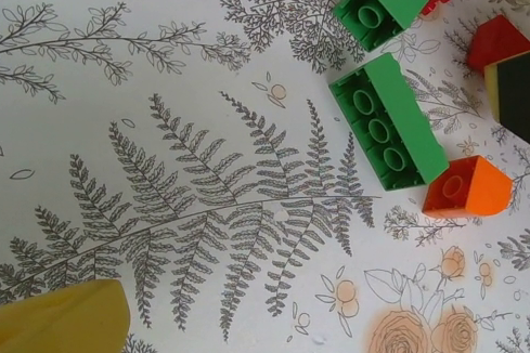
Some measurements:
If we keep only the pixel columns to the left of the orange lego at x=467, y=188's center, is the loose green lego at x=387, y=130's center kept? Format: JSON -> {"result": "yes"}
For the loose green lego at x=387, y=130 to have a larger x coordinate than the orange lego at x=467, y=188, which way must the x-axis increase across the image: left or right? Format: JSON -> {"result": "left"}
